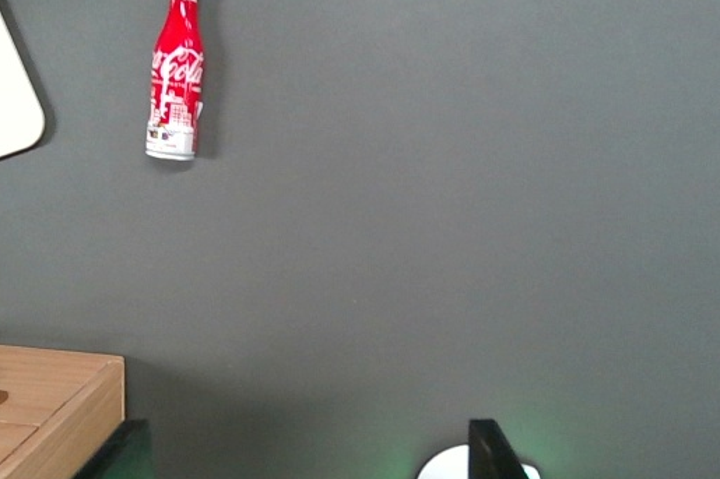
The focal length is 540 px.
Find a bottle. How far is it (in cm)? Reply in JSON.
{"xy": [178, 63], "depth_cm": 55.7}
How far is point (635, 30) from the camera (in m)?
0.58
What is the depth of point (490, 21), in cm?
57.8
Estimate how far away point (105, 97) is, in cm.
59.8
